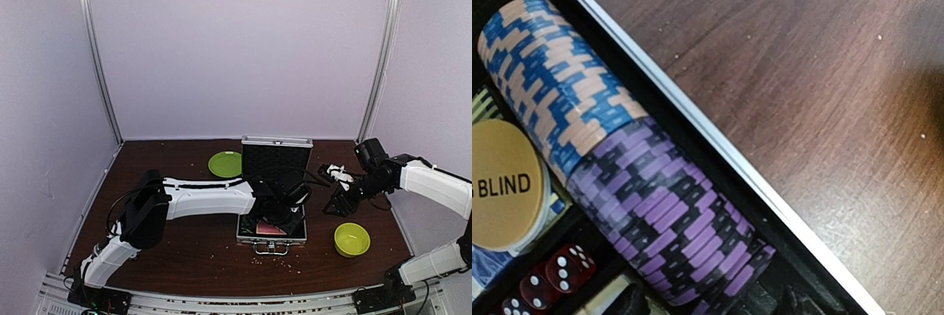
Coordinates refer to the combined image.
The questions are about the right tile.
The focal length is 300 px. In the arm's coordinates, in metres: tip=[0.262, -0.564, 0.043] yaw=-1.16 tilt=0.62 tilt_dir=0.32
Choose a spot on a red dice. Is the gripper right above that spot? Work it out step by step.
Red dice: at (562, 269)
Where the gripper would land: (712, 299)
Offset right in the picture ≈ -0.056 m
Offset up in the picture ≈ 0.006 m
Picture right, in the arm's axes = (cos(yaw), sin(yaw)) = (cos(-1.16), sin(-1.16)) = (0.399, -0.917)
Picture up, in the arm's axes = (-sin(yaw), cos(yaw)) = (0.917, 0.399)
Move = offset right · picture right + offset up · picture up = -0.056 · (0.399, -0.917) + 0.006 · (0.917, 0.399) = (-0.017, 0.054) m
New position = tip + move = (0.262, -0.564) + (-0.017, 0.054) = (0.245, -0.510) m
Distance to move = √((-0.017)² + 0.054²) = 0.057 m
Lined up (within 0.02 m)? 0.057 ≥ 0.02, so no
